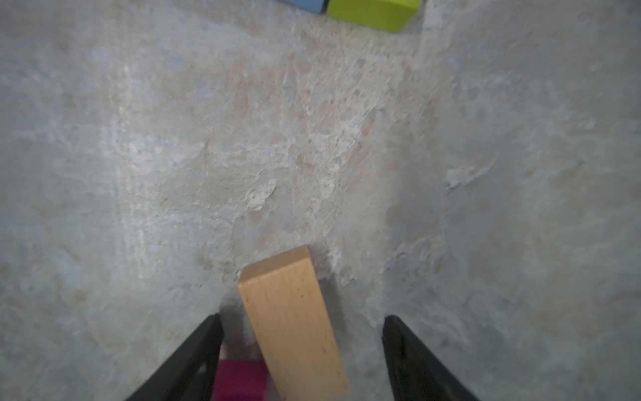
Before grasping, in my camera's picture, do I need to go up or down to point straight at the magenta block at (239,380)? Down
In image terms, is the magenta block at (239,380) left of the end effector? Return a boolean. True
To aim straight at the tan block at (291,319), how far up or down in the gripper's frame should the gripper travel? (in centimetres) Up 0.7 cm
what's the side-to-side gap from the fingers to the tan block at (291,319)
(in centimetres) Left 0.7 cm
